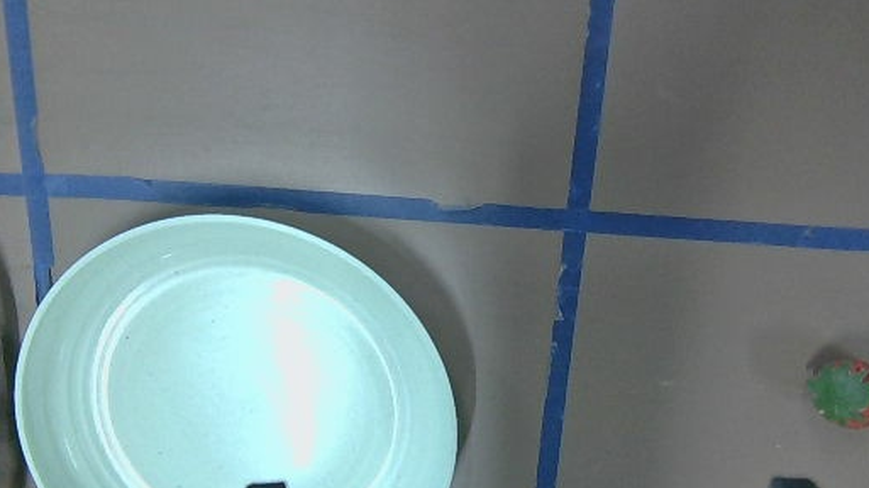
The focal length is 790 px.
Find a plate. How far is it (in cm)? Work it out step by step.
Location: (212, 354)
Endpoints: (19, 365), (454, 453)
Span in the image = √((454 - 19)² + (453 - 365)²) = 444 px
True span ≈ 19.5 cm
Distance = focal length × true span / span in the image = 790 × 19.5 / 444 = 34.7 cm
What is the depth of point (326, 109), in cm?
33.2
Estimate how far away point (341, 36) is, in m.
0.32
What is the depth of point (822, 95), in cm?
32.4
